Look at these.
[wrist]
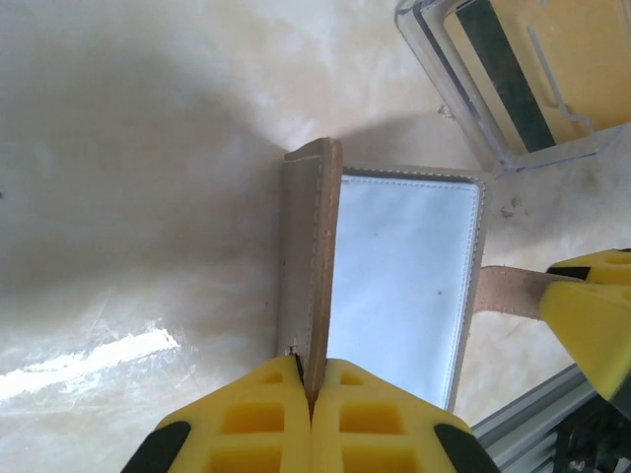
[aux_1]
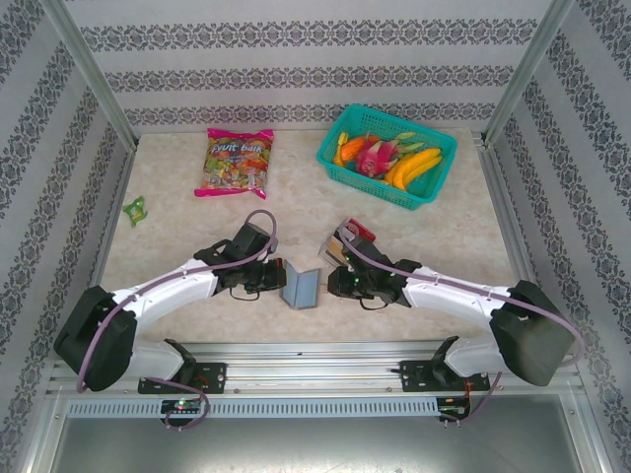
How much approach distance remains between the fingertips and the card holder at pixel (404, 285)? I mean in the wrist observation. 57 millimeters
